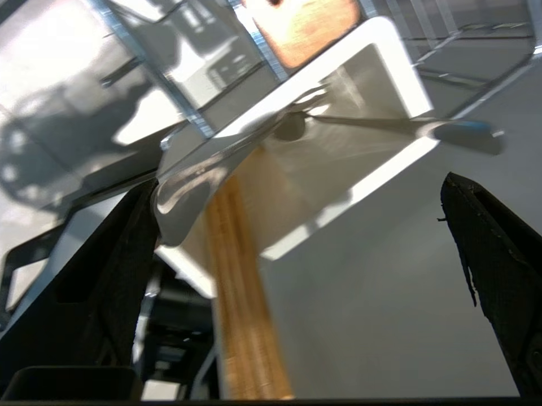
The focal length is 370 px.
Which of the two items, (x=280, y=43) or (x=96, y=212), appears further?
(x=96, y=212)

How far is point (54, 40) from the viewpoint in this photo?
627 millimetres

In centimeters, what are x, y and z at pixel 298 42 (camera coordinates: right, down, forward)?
(1.3, -7.5, 17.1)

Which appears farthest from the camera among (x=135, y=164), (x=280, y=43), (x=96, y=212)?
(x=135, y=164)

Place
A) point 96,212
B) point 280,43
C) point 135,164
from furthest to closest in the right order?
point 135,164 → point 96,212 → point 280,43

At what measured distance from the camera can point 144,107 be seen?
0.704 meters

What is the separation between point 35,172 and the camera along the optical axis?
27.84 inches

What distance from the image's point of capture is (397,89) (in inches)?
7.55

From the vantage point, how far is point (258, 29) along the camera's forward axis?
166 millimetres

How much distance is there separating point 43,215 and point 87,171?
13.3 cm

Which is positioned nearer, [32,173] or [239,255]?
[239,255]

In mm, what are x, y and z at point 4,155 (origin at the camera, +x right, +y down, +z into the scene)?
(-499, -88, 687)

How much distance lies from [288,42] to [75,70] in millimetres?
620

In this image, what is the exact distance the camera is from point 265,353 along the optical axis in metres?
0.168

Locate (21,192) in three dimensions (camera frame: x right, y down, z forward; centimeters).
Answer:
(-48.8, -2.1, 71.5)

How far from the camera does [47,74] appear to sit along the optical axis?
649 mm

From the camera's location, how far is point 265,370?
0.534 feet

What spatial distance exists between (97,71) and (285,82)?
1.996 ft

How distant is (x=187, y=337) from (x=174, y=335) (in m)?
0.025

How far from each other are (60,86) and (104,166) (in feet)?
0.524

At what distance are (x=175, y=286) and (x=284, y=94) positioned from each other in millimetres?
541

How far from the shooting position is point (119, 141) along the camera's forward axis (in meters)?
0.717
